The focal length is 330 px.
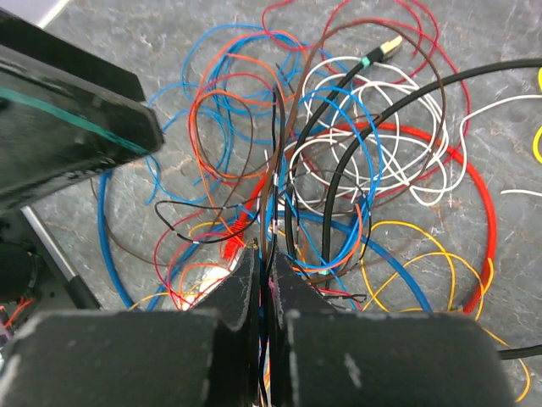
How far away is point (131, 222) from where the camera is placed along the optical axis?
13.57 inches

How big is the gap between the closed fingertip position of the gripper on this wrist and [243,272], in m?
0.04

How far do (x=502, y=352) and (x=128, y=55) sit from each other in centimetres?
43.6

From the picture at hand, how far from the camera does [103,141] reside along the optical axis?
0.09 metres

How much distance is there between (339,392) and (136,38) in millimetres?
438

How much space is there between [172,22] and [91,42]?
0.350ft

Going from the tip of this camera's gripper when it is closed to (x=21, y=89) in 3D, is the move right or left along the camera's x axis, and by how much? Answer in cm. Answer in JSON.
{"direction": "left", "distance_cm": 5.5}

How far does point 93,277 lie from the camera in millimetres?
345

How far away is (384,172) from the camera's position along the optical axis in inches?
11.65

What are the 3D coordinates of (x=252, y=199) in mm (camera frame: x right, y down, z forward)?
(-16, -4, 315)

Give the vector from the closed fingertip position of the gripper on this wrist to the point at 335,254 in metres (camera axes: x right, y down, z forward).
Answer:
(0.060, 0.024, 0.143)

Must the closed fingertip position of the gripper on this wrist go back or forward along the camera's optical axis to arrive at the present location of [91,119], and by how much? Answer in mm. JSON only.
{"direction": "back", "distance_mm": 64}

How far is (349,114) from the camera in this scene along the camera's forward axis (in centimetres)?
30.8

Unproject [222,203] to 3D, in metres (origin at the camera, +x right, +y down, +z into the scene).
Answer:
(-0.046, 0.000, 0.325)

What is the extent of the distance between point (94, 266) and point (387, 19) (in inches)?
15.22

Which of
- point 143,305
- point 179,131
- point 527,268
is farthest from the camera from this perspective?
point 179,131

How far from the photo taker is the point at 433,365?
0.101ft

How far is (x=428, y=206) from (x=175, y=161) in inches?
9.69

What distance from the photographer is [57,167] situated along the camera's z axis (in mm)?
87

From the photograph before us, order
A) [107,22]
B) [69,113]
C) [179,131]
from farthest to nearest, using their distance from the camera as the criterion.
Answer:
[107,22]
[179,131]
[69,113]

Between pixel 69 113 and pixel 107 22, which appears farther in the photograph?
pixel 107 22

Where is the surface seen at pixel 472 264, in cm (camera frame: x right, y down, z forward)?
(16.7, 4.9, 27.0)

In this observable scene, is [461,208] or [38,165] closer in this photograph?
[38,165]

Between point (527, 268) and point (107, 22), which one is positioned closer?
point (527, 268)

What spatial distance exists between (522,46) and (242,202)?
0.28m

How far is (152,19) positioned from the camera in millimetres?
379

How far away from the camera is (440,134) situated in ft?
0.95
